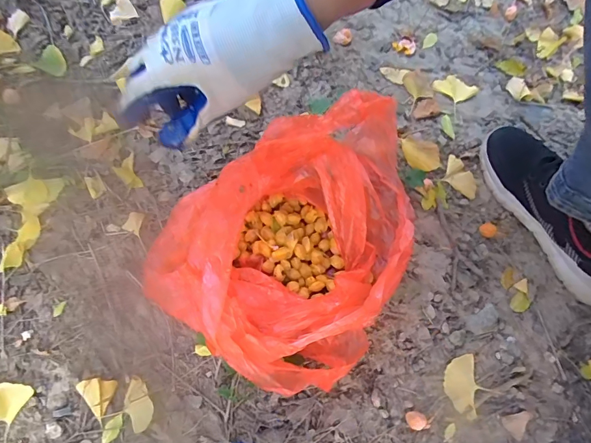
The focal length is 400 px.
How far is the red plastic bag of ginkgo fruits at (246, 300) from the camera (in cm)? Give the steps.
Opposite edges: (390, 96), (187, 327)
True span ≈ 35.2 cm
Apparent span = √((390 − 187)² + (327 − 96)²) = 308 px
Distance = focal length × true span ÷ apparent span = 400 × 35.2 ÷ 308 = 45.7 cm
